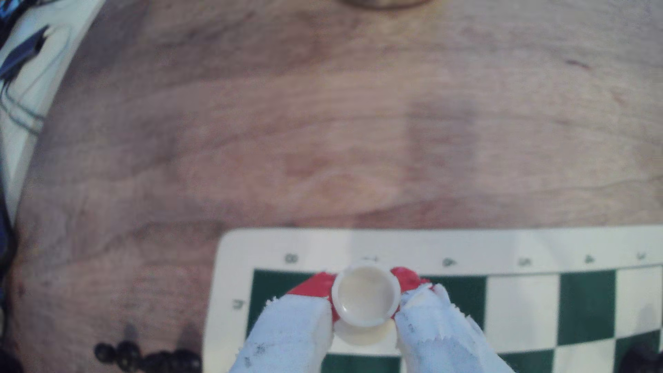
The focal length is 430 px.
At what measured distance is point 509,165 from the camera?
20.4 cm

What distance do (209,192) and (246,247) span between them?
39mm

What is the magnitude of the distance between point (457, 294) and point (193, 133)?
16.9cm

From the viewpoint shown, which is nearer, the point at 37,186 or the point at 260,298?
the point at 260,298

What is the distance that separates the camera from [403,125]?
0.219 m

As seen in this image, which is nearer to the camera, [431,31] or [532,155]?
[532,155]

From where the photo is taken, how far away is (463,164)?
208mm

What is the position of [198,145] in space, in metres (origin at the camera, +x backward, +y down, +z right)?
(-0.230, -0.029, -0.086)

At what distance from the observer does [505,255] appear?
18.8cm

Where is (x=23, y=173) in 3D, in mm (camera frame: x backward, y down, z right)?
(-250, -19, -272)

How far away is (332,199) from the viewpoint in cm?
20.9

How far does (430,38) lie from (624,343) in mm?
210

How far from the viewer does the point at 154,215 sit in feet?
0.713

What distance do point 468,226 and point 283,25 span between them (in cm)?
17.1

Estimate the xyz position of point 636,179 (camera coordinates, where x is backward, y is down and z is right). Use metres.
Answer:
(-0.192, -0.009, 0.167)

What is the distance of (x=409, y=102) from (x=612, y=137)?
0.126 meters

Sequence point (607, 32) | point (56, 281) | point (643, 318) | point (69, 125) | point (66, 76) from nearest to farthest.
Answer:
point (643, 318), point (56, 281), point (607, 32), point (69, 125), point (66, 76)

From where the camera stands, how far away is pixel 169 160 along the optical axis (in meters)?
0.229

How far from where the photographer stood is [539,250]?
0.611 feet

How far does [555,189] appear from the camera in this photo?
0.197 m

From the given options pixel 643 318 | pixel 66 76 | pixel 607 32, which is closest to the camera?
pixel 643 318

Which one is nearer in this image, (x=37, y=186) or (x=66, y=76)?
(x=37, y=186)

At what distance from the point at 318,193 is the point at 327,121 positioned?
0.041 meters
